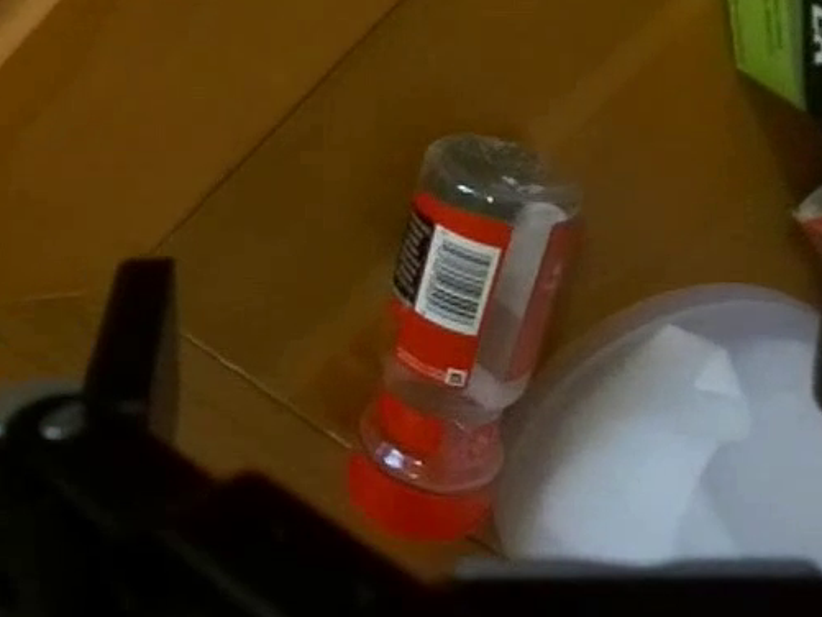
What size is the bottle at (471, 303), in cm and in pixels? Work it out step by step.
Actual size ~ 14.4 cm
Edge pixels: (410, 536), (514, 145)
Size in pixels = sqrt((514 - 410)**2 + (536 - 145)**2) = 405 px
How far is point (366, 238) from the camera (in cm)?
41.8
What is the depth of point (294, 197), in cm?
40.5
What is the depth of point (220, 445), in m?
0.446
